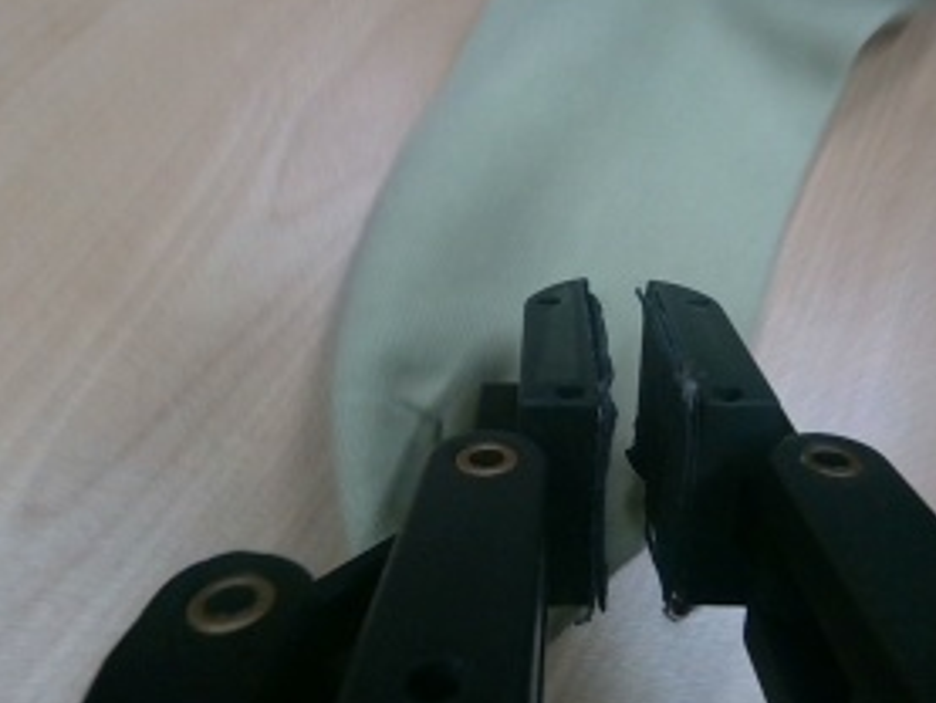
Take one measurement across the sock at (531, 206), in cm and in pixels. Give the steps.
Real size ~ 7.2 cm
Edges: (408, 147), (758, 316)
Apparent size = sqrt((758 - 408)**2 + (316 - 147)**2) = 389 px
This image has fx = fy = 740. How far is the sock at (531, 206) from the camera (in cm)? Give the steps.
Distance = focal length * real size / apparent size = 740 * 7.2 / 389 = 13.7 cm
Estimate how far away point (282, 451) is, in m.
0.114
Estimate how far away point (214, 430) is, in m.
0.115
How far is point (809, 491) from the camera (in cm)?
6.3
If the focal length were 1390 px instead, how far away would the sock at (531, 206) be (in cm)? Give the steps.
Distance = focal length * real size / apparent size = 1390 * 7.2 / 389 = 25.7 cm
